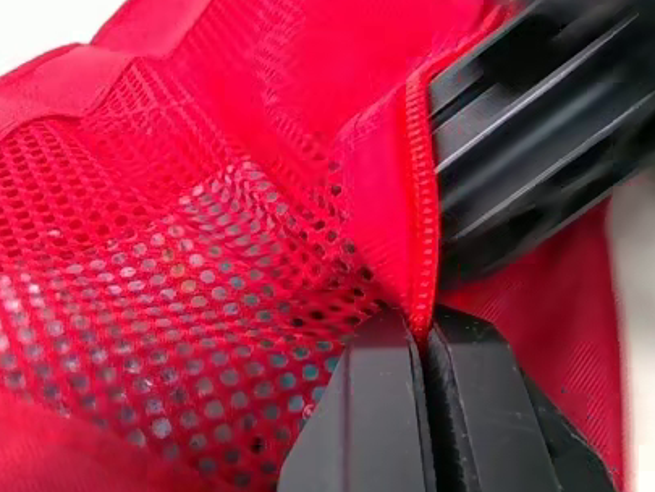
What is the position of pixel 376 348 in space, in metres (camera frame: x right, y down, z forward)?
(0.006, 0.012, 0.073)

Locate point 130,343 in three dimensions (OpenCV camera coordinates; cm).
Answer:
(-3.2, 1.6, 10.3)

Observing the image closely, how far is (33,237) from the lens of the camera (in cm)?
12.5

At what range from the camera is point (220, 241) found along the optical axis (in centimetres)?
12.5

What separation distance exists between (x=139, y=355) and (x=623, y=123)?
8.6 cm

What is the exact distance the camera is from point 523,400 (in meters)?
0.07

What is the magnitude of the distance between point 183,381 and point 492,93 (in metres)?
0.07

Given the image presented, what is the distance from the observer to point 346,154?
0.351ft

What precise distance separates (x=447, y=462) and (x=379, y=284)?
1.39 inches

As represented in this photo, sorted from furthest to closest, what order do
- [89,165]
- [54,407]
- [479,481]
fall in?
[89,165]
[54,407]
[479,481]

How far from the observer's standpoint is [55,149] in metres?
0.14

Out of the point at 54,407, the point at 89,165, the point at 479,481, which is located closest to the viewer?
the point at 479,481

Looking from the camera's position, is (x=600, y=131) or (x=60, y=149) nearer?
(x=600, y=131)

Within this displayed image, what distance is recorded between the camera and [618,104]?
0.10 meters

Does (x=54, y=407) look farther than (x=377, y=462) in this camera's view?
Yes

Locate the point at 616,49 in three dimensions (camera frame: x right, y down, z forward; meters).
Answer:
(0.046, -0.031, 0.099)

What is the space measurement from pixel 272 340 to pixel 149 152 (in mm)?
64

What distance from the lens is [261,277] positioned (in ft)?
0.38

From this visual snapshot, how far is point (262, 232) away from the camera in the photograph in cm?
12.6

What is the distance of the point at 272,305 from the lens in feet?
0.37

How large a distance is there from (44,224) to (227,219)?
36mm

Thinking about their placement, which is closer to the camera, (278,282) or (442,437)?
(442,437)
